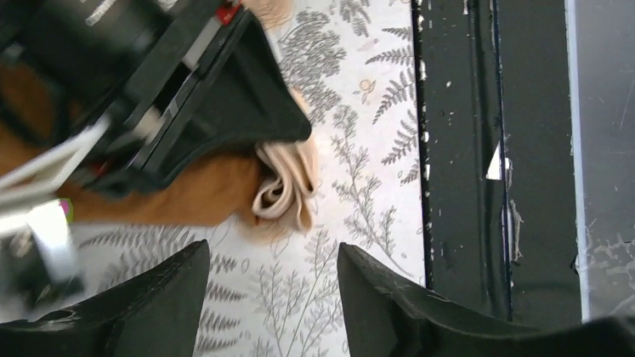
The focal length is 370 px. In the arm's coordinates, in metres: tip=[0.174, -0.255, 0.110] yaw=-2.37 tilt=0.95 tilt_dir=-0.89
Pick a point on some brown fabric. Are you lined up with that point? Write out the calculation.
Brown fabric: pixel (210, 193)
Spot straight below the gripper: (255, 245)
Gap right in the picture ~ -0.029 m
Gap up in the picture ~ 0.032 m
Picture right, in the arm's axes = (cos(yaw), sin(yaw)) = (cos(-2.37), sin(-2.37)) = (-0.717, -0.697)
Picture up, in the arm's axes = (-sin(yaw), cos(yaw)) = (0.697, -0.717)
Move = gap right * picture right + gap up * picture up = -0.029 * (-0.717, -0.697) + 0.032 * (0.697, -0.717) = (0.043, -0.003) m
Goal = tip + move = (0.174, -0.255) + (0.043, -0.003) = (0.217, -0.258) m
Length of the move = sqrt(0.043**2 + (-0.003)**2) = 0.043 m
Lined up (within 0.02 m)? 0.043 >= 0.02, so no
